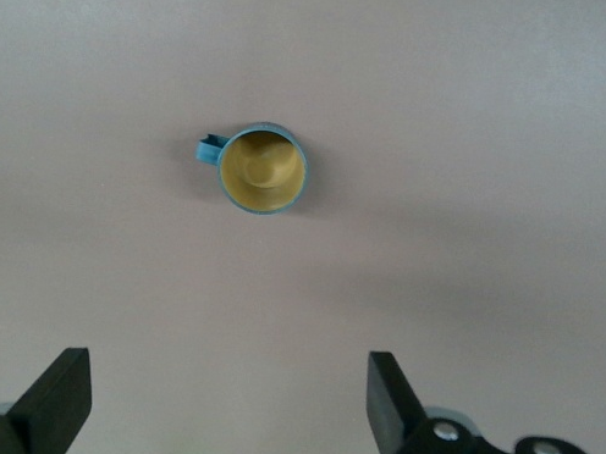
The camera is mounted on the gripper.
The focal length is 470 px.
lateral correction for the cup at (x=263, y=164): right
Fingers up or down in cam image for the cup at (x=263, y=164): up
